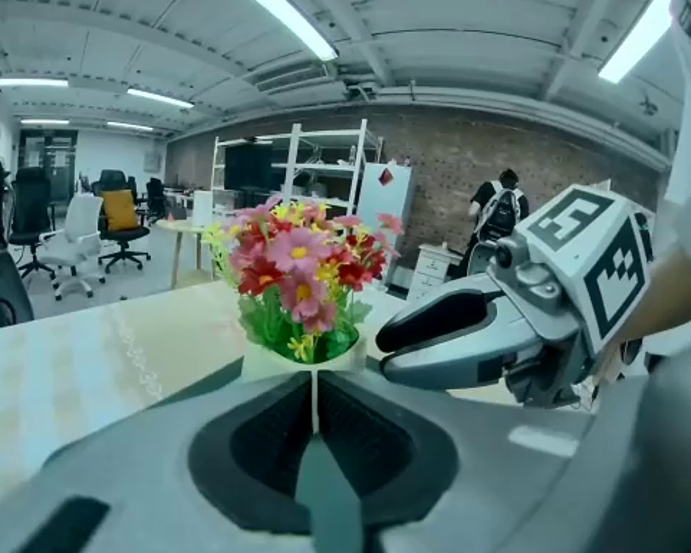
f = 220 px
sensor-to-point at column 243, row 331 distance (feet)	1.0
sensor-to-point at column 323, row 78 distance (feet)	7.1
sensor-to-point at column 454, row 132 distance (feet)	7.8
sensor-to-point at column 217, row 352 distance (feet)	0.8
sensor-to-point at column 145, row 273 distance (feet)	5.9
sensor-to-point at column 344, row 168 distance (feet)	7.9
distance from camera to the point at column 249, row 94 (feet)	9.8
